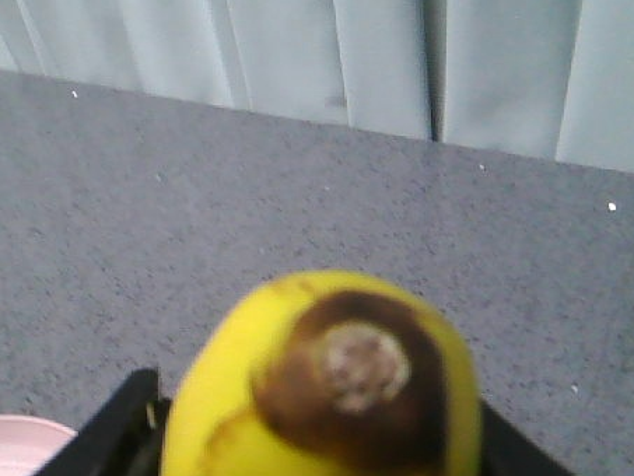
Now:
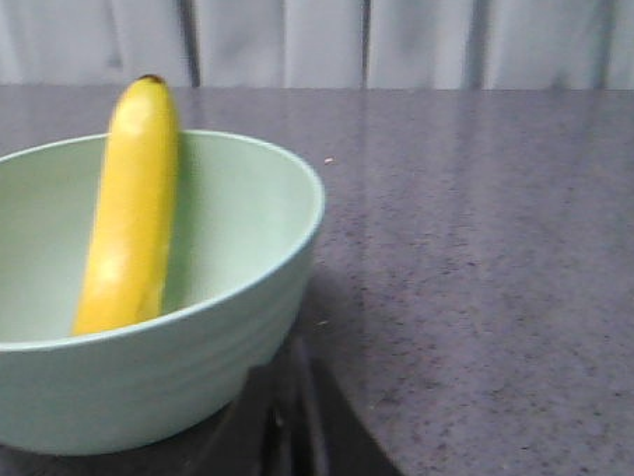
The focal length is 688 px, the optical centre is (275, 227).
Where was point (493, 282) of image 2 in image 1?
out of view
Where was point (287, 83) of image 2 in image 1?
[559, 155]
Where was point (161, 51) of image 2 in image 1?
[395, 96]
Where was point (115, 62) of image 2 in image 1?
[338, 100]
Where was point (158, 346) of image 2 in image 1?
out of view
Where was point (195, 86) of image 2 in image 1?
[432, 141]
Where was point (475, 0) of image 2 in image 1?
out of view
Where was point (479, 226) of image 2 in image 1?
out of view
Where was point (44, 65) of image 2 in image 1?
[257, 94]
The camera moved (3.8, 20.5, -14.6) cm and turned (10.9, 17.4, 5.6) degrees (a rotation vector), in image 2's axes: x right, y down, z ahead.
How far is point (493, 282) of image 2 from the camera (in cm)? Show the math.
Match in image 1: out of view, so can't triangulate
Estimated depth: about 41.7 cm
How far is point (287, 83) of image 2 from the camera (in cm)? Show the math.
Match in image 1: (559, 155)
Lens distortion: small
Without the rotation = (559, 155) rotated by (-10.9, -17.4, -5.6) degrees = (333, 272)
Parallax in y = 272 - 83 = 189 px
Pixels from centre = 272 - 227 = 45 px
Depth = (focal length * move down - pixels from centre * move ahead) / parallax = (688 * 20.5 - 45 * (-14.6)) / 189 = (14104 - (-657)) / 189 = 14761 / 189 = 78.1 cm
